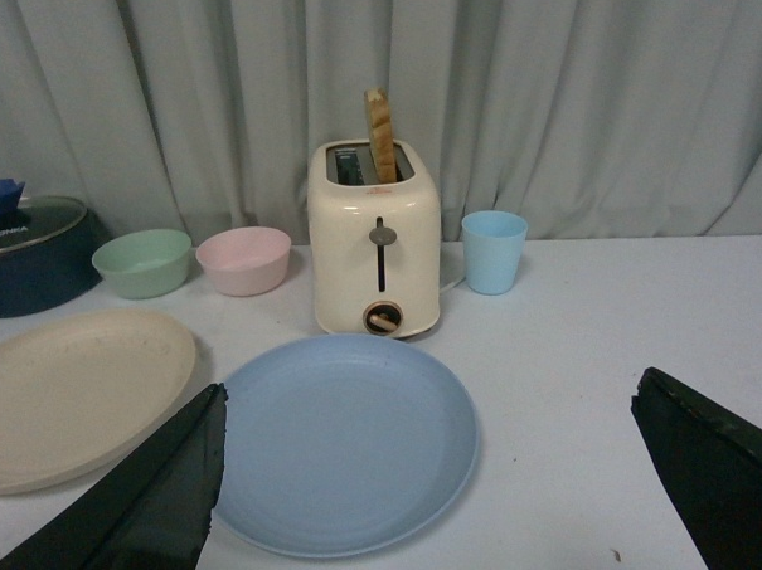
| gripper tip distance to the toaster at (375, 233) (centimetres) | 35.3 |
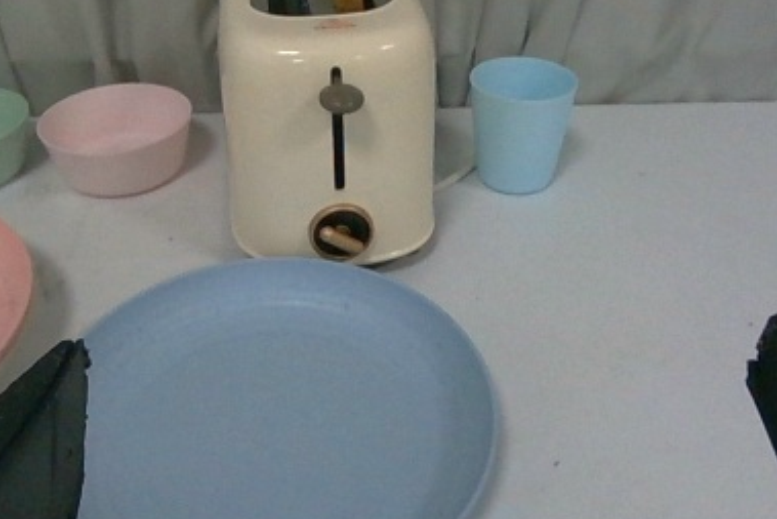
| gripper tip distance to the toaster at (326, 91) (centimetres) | 35.3 |
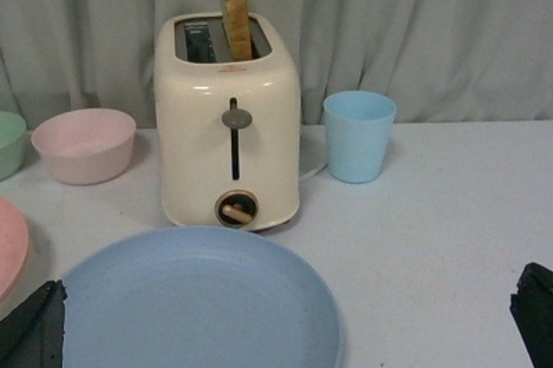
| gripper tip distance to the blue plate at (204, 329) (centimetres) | 34.3 |
